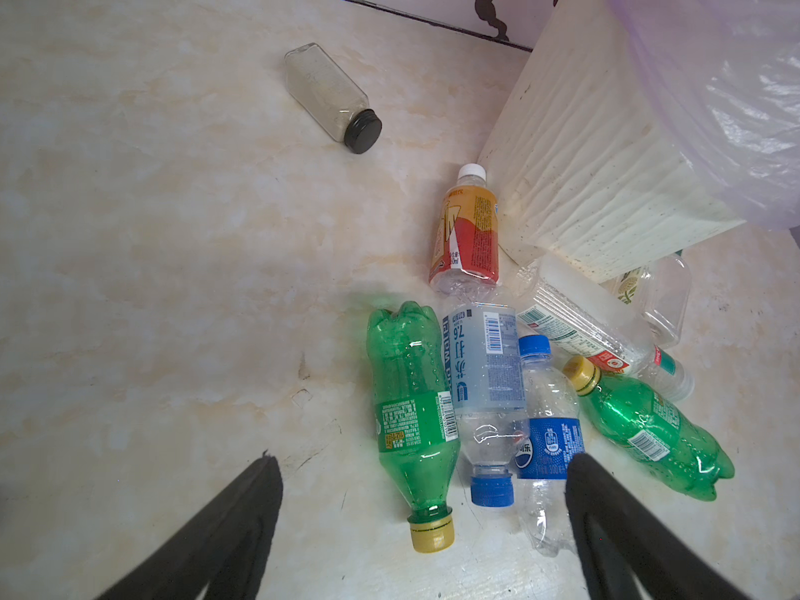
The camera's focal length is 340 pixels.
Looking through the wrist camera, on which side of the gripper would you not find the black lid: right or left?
right
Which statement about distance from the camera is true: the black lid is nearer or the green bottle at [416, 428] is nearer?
the green bottle is nearer
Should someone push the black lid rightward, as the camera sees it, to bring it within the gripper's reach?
yes
